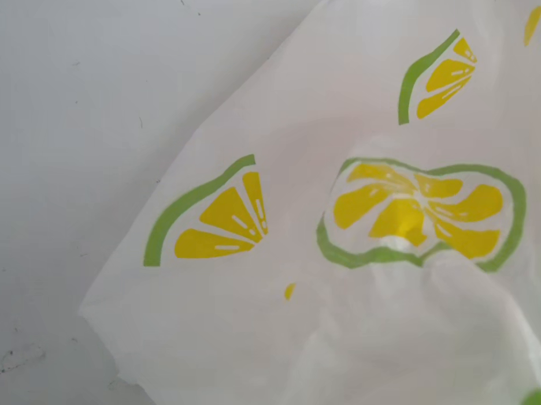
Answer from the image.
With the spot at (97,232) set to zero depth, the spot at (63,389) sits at -4.6 centimeters.
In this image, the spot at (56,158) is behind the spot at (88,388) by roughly 6.7 centimeters.
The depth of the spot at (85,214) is 30.3 centimeters.
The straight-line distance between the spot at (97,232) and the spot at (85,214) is 1.4 centimeters.
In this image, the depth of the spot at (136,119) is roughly 34.4 centimeters.
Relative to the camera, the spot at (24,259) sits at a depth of 28.4 centimeters.
